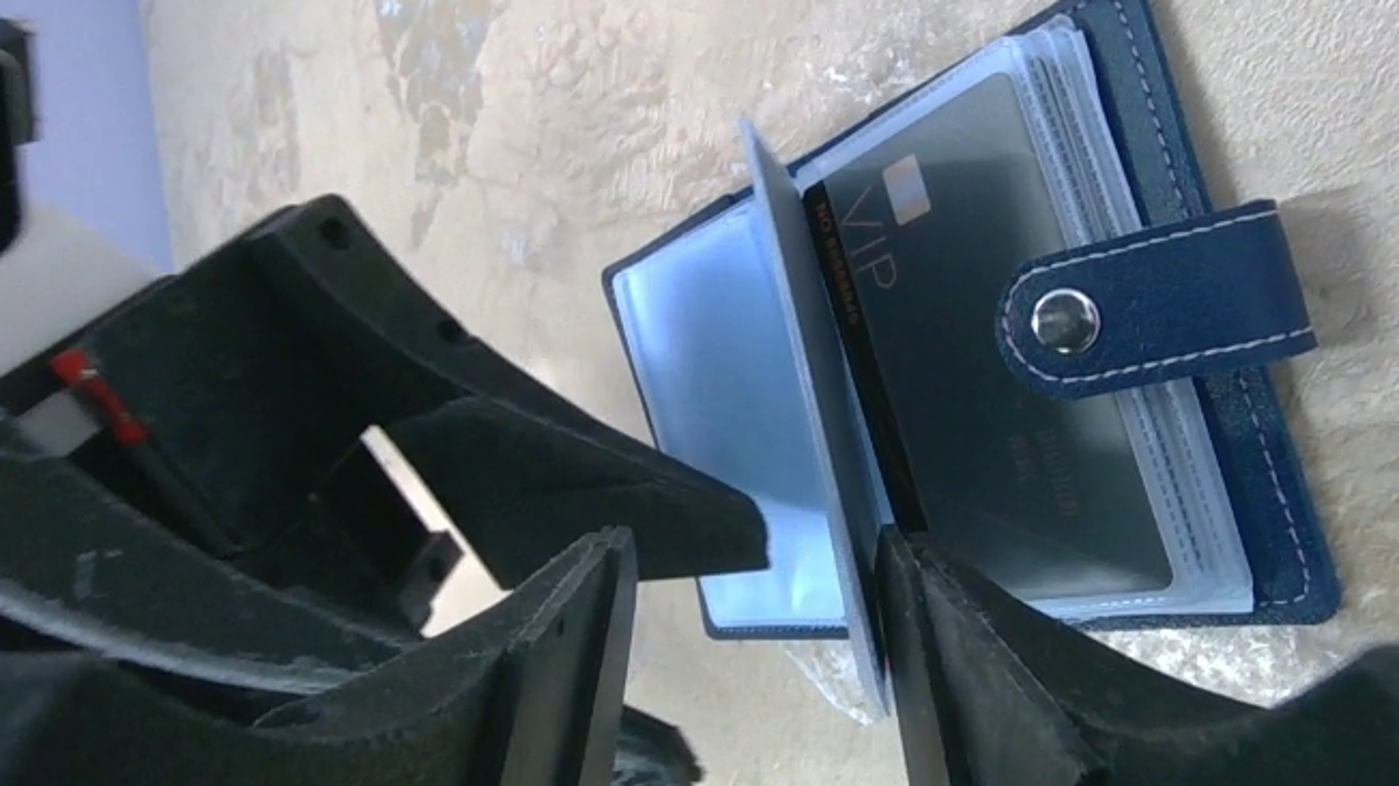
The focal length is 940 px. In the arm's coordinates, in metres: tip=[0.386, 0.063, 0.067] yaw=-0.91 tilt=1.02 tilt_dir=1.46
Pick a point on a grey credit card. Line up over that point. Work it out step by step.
Grey credit card: pixel (1011, 473)
Spot straight below the gripper: (851, 475)
Error right in the image ≈ 0.019 m
Error up in the image ≈ -0.001 m
Image right, in the arm's axes = (cos(yaw), sin(yaw)) = (cos(-0.91), sin(-0.91)) = (0.614, -0.790)
Image up, in the arm's axes = (-sin(yaw), cos(yaw)) = (0.790, 0.614)
Move = error right × image right + error up × image up = 0.019 × (0.614, -0.790) + (-0.001) × (0.790, 0.614) = (0.011, -0.016) m
Target = tip + move = (0.386, 0.063) + (0.011, -0.016) = (0.397, 0.047) m
Distance to move = √(0.011² + (-0.016)²) = 0.019 m
Lined up before moving (within 0.02 m)? 0.019 < 0.02, so yes
